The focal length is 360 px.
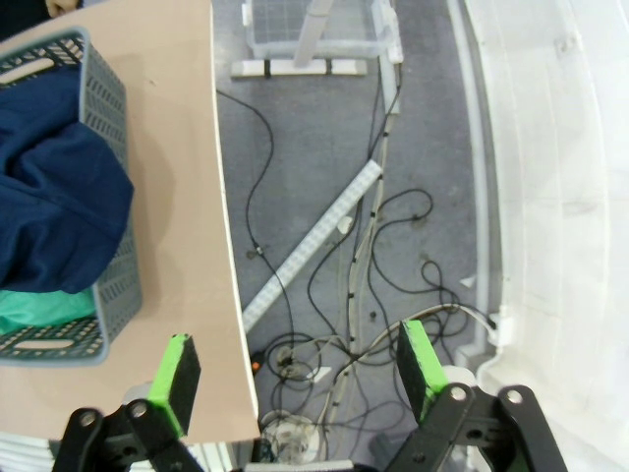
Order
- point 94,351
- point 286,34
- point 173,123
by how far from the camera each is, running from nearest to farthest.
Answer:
1. point 94,351
2. point 173,123
3. point 286,34

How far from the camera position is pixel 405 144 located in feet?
4.362

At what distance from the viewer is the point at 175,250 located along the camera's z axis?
38.0 centimetres

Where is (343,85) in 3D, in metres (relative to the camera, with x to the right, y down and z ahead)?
(0.112, -0.613, 1.273)

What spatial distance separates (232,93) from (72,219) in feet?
3.760

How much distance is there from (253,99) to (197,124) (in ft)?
3.141

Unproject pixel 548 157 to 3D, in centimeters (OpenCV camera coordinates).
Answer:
(80.2, -29.9, 101.2)

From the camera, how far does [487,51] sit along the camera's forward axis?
121.8 centimetres

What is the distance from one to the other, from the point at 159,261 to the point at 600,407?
127.0 cm

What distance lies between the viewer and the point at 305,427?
1331 mm

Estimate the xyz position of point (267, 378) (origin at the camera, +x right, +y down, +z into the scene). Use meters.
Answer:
(-0.183, 0.522, 1.338)

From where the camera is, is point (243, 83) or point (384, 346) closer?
point (243, 83)

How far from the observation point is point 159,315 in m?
0.384

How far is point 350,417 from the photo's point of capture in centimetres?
139.2

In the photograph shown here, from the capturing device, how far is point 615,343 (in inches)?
29.86

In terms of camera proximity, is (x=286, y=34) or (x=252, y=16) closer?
(x=252, y=16)

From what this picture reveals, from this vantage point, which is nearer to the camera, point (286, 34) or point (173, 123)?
point (173, 123)

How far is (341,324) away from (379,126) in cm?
77.6

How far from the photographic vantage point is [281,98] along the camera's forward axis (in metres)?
1.247

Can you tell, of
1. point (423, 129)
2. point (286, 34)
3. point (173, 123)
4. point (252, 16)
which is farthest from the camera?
point (423, 129)

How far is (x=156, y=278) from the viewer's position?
38.0 cm

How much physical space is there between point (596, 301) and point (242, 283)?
48.14 inches

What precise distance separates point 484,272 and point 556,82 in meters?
0.838
